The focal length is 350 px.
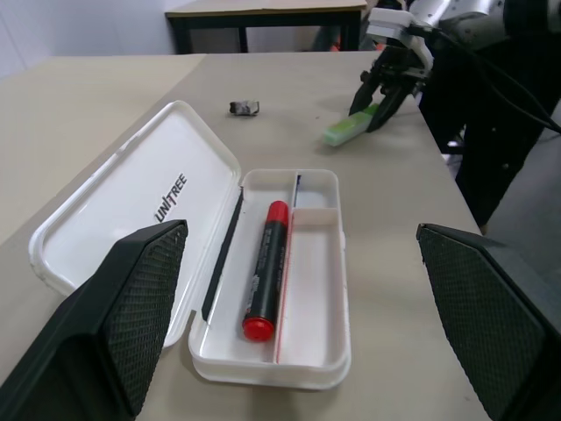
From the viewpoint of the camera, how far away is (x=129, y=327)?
65 mm

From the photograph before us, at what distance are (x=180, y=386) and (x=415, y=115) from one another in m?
0.386

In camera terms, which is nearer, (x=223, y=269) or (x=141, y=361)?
(x=141, y=361)

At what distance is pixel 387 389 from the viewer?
0.161 metres

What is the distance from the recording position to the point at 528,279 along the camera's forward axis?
0.064 meters

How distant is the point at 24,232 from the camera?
27.0 centimetres

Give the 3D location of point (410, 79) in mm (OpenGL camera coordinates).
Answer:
(146, 148, -381)

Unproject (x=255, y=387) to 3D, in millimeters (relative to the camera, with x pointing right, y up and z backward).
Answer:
(-12, -86, -167)

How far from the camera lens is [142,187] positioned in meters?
0.199

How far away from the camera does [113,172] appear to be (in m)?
0.185

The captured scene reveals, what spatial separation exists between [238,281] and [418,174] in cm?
19.5

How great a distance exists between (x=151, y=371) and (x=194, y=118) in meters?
0.227

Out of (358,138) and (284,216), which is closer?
(284,216)

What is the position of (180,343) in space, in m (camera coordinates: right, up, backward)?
(-0.054, -0.072, -0.187)

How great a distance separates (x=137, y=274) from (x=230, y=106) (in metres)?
0.405

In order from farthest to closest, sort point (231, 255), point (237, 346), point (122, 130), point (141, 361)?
point (122, 130) > point (231, 255) > point (237, 346) > point (141, 361)

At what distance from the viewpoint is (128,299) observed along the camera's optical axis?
0.065 m

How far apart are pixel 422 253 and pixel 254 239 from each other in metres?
0.159

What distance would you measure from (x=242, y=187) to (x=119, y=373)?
9.00 inches

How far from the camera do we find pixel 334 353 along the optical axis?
0.571ft

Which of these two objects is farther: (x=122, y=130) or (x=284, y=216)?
(x=122, y=130)

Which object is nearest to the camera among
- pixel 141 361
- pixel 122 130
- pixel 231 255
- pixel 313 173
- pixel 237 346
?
pixel 141 361

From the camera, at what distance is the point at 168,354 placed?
18.2 centimetres
